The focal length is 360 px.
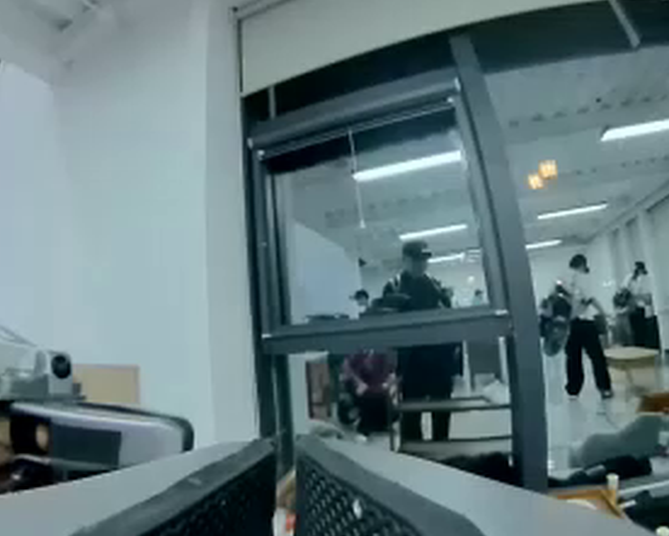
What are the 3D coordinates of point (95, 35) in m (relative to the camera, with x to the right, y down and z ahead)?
(-1.256, -1.275, 1.515)

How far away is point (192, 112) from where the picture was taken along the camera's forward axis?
1.216 metres

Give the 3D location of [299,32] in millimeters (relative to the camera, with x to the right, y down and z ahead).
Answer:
(-125, -985, 1368)

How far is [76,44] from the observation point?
153.3 centimetres

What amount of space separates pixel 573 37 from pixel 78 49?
97.57 inches

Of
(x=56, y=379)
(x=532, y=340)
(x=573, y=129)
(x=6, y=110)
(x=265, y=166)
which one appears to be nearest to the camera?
(x=56, y=379)

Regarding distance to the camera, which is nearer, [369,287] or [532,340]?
[532,340]

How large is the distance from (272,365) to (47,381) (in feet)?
3.941

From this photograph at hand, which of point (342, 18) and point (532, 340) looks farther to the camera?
point (342, 18)

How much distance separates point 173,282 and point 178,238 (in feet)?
0.490

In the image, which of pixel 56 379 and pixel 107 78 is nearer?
pixel 56 379

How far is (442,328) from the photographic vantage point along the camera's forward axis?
1125mm

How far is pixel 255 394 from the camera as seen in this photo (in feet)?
4.099

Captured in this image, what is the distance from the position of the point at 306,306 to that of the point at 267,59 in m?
1.048

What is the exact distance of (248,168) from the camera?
55.67 inches

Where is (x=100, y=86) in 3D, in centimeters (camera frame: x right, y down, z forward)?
(-112.8, -90.5, 145.9)

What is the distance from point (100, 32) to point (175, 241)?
1414 mm

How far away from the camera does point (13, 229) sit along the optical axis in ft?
5.220

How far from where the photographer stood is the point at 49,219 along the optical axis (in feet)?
4.780

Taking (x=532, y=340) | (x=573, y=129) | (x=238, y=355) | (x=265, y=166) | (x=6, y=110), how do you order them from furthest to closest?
(x=573, y=129)
(x=6, y=110)
(x=265, y=166)
(x=238, y=355)
(x=532, y=340)

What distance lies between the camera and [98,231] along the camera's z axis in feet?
4.286

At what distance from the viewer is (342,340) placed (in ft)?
3.989

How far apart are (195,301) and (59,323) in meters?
0.802
